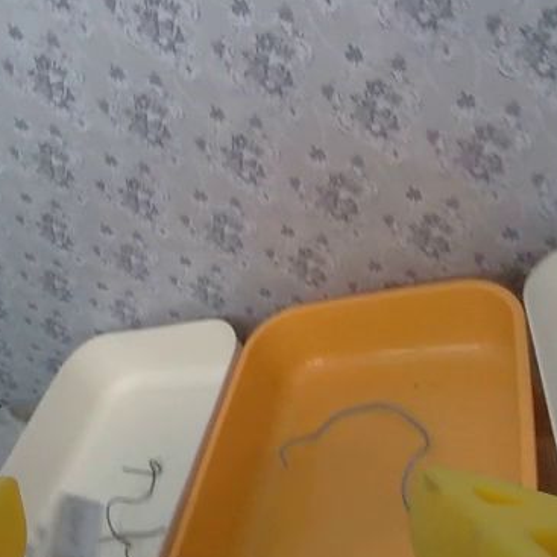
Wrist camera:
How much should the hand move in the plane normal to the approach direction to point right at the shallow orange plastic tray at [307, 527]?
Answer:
It's 7.8cm right and 31.3cm down.
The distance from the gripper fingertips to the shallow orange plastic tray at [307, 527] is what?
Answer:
Distance is 42.4cm.
